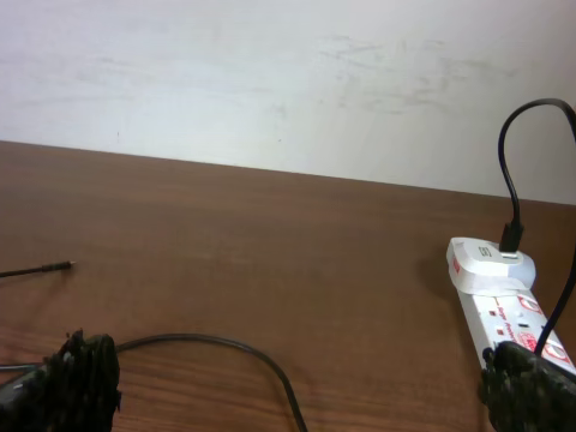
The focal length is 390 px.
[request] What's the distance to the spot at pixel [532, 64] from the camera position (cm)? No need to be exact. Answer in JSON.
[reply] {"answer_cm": 49}
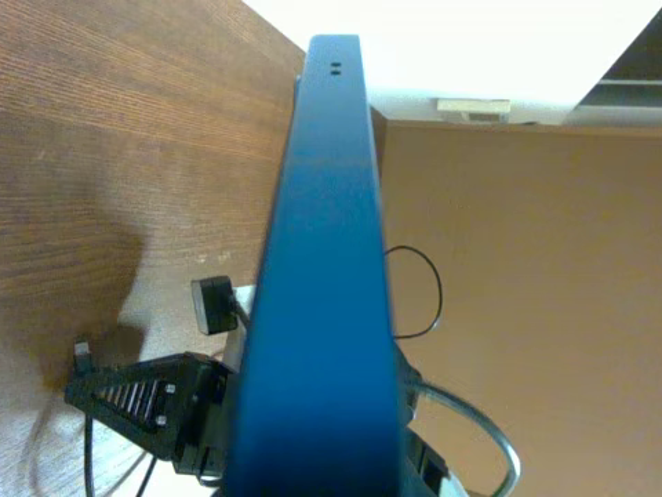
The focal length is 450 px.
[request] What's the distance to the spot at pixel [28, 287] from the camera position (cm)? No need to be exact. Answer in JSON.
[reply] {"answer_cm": 27}
